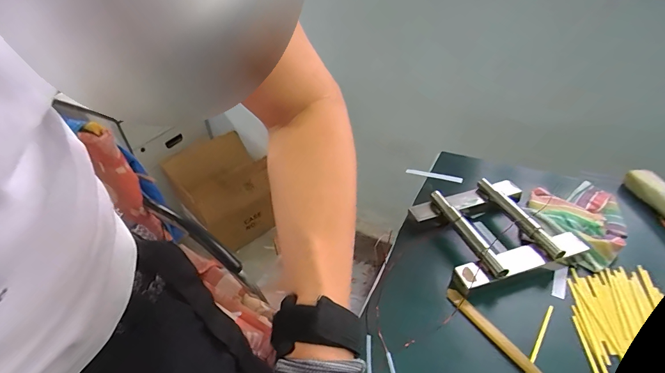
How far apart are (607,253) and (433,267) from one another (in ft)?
0.833

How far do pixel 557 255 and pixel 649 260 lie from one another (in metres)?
0.161

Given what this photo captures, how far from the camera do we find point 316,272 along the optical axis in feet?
0.733

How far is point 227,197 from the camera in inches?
61.35

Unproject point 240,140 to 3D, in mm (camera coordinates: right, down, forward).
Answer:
(-426, -215, 1658)

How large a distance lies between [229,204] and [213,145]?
0.339 meters

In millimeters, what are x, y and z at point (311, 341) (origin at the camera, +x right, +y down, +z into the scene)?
(-12, 89, 204)

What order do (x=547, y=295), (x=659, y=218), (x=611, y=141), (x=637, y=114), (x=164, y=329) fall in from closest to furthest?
(x=164, y=329)
(x=547, y=295)
(x=659, y=218)
(x=637, y=114)
(x=611, y=141)

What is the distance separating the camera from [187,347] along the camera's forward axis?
336 mm

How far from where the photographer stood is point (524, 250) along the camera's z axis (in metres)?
0.530

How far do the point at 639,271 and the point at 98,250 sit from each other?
2.168 feet

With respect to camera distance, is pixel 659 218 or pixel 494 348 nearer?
pixel 494 348

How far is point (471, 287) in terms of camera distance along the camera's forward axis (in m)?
0.486

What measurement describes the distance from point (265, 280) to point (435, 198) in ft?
2.094

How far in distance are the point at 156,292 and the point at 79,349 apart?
0.072 m

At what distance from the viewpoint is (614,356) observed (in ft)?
1.377

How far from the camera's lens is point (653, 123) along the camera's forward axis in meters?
1.213

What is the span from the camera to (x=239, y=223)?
59.79 inches

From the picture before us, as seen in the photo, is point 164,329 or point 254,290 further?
point 254,290

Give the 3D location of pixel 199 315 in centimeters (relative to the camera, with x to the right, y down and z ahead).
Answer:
(-13.1, 12.6, 35.0)

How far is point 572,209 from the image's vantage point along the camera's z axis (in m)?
0.591

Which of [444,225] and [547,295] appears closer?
[547,295]

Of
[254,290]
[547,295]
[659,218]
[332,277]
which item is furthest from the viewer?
[254,290]
